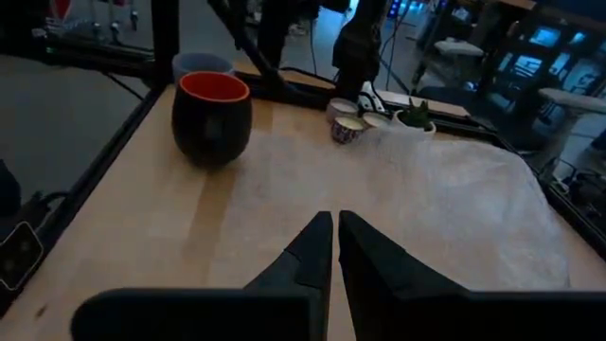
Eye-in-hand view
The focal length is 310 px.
The dark mug near (211, 105) is approximately 10.2 centimeters in width.
